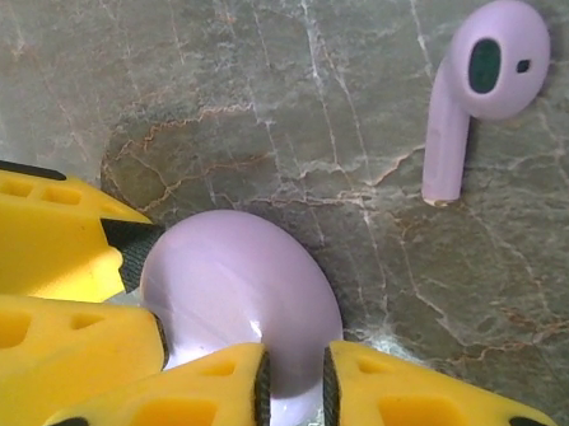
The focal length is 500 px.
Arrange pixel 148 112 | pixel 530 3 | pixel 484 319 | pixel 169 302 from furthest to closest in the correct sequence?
pixel 148 112, pixel 169 302, pixel 484 319, pixel 530 3

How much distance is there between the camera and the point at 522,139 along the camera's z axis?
0.07 m

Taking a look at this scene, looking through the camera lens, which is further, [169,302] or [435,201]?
[169,302]

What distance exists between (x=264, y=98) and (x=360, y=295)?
45mm

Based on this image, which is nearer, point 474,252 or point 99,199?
point 474,252

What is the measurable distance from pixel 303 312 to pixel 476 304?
3.1cm

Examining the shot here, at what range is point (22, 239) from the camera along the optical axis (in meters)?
0.13

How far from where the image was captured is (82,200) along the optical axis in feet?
0.45

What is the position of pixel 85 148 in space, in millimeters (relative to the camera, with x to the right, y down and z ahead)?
(-61, -20, 152)

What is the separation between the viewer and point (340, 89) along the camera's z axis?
0.09 meters

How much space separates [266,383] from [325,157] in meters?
0.04

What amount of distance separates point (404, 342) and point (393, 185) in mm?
32

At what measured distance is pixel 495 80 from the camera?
0.06 m

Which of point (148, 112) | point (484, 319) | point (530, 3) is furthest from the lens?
point (148, 112)

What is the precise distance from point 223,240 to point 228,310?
0.01 metres

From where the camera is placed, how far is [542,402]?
85 mm

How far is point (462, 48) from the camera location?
0.06m

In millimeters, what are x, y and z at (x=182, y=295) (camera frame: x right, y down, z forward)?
(-21, 17, 104)

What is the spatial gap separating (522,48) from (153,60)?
88mm

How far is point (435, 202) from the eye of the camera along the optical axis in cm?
8.1

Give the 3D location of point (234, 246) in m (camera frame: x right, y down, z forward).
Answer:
(-0.010, 0.006, 0.098)

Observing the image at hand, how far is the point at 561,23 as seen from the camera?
0.07 metres

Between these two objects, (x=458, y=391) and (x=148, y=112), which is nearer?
(x=458, y=391)
